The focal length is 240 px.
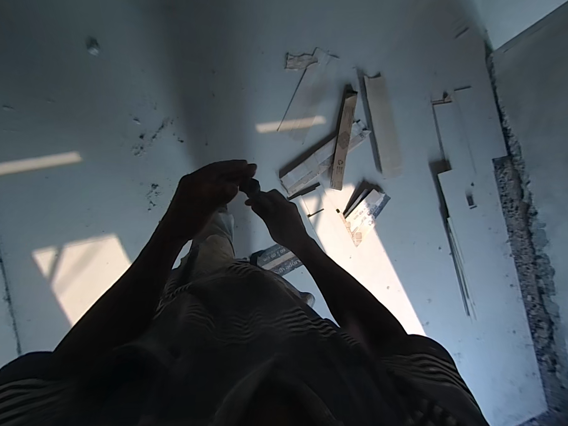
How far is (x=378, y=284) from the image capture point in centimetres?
144.5

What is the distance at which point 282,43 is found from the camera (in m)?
1.468

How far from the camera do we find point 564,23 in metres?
1.301

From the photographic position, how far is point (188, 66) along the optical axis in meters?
1.299

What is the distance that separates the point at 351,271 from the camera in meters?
1.395

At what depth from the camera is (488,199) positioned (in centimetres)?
163.1

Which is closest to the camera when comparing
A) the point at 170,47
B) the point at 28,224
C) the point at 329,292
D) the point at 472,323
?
the point at 329,292

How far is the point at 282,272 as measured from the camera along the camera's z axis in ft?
4.358

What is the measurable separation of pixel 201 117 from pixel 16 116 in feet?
2.775

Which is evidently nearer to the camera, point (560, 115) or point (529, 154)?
point (560, 115)

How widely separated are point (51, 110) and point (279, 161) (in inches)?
45.56

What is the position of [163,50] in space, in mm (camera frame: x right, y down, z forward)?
(-646, -871, 1298)

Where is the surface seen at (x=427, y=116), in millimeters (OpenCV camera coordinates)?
(930, -624, 1574)

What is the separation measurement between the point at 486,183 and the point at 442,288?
77.1 cm

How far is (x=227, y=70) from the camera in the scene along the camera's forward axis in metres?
1.348

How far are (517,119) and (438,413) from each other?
6.781ft

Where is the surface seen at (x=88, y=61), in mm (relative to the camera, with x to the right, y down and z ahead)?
(-991, -769, 1227)

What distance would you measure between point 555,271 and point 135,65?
2803 mm

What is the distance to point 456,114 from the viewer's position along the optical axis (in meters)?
1.555

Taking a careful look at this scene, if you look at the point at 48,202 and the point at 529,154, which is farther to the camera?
the point at 529,154

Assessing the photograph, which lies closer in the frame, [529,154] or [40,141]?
[40,141]

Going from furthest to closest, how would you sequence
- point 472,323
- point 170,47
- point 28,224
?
point 472,323 > point 170,47 > point 28,224

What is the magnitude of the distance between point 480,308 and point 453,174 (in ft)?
2.847
